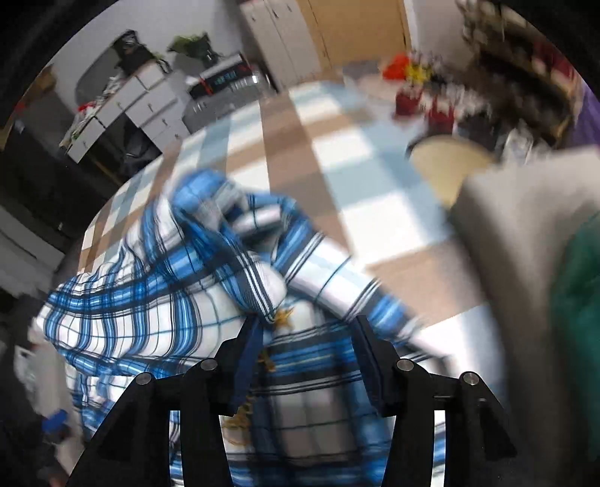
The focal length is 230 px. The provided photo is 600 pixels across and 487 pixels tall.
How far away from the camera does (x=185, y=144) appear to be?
1.293ft

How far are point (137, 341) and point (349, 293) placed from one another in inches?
8.80

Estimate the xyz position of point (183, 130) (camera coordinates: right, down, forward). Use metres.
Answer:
(-0.796, -0.839, 1.153)

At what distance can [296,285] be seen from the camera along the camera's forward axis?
167 millimetres

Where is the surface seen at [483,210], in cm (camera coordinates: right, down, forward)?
(10.8, -3.1, 10.9)

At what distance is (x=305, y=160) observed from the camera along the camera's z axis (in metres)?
0.24

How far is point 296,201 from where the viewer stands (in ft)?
0.71

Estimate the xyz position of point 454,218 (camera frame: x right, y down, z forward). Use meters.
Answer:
(0.118, -0.034, 0.157)

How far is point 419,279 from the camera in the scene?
0.15m

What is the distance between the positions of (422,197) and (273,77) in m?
1.29

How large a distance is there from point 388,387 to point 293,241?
128 mm

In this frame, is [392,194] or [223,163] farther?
[223,163]

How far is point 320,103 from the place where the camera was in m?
0.31

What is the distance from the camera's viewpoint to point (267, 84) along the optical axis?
0.95 metres

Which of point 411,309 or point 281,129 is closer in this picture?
point 411,309

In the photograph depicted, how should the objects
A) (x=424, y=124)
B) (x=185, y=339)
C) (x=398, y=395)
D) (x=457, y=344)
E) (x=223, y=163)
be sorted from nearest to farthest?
1. (x=398, y=395)
2. (x=457, y=344)
3. (x=185, y=339)
4. (x=223, y=163)
5. (x=424, y=124)

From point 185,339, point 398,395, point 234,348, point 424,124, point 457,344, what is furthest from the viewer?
point 424,124

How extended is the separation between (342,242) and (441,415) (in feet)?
0.49

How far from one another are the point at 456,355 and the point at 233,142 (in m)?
0.39

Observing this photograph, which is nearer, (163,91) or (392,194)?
(392,194)

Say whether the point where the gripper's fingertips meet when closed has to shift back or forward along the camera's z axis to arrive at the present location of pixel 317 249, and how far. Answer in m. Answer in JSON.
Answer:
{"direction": "forward", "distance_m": 0.040}

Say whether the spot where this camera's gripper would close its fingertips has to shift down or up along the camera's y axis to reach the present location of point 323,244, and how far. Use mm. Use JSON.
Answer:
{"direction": "up", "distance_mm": 49}

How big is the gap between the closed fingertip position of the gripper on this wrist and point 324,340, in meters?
0.03

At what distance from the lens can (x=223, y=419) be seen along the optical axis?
5.51 inches

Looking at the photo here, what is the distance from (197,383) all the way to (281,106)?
0.42 metres

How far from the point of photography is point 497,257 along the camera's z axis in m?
0.10

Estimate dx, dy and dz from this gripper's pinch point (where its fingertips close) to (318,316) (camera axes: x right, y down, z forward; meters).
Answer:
(0.007, 0.003, 0.032)
